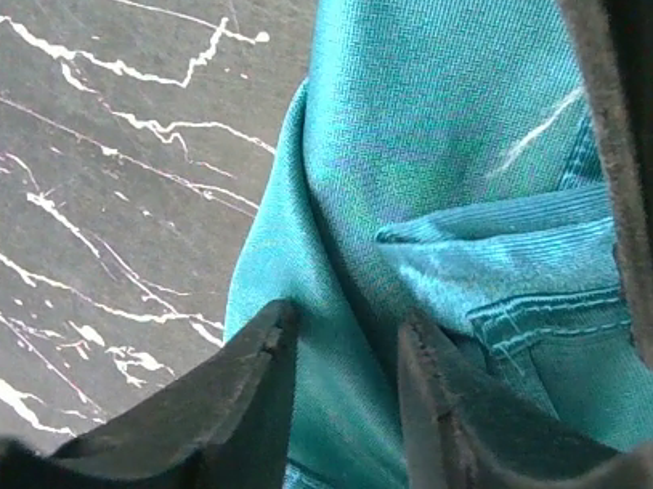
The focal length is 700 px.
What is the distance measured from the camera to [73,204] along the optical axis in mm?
197

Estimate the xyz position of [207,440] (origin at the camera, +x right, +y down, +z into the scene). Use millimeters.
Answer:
(-13, 21, 77)

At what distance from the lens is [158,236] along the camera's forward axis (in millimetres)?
187

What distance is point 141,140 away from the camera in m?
0.174

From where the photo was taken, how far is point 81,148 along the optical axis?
0.606ft

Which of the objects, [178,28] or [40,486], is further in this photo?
[178,28]

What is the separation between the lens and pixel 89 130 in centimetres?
18.1

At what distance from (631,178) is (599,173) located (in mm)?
44

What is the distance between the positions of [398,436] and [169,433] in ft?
0.266

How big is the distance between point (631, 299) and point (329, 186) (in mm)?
61

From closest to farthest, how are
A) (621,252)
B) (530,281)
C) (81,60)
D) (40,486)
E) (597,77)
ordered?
(40,486), (597,77), (621,252), (530,281), (81,60)

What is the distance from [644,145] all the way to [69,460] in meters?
0.067

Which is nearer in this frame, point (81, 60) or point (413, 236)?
point (413, 236)

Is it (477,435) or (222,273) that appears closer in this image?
(477,435)

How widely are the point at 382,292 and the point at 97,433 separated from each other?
7.1cm

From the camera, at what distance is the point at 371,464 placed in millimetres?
156

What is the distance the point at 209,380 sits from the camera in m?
0.099

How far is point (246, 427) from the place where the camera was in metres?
0.086

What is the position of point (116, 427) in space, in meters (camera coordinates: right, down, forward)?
(-0.025, 0.022, 0.083)

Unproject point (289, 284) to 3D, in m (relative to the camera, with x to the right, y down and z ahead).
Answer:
(-0.008, 0.008, 0.147)

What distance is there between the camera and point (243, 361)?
0.108 meters

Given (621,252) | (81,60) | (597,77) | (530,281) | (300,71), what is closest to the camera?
(597,77)

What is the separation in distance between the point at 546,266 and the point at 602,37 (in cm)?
6.4
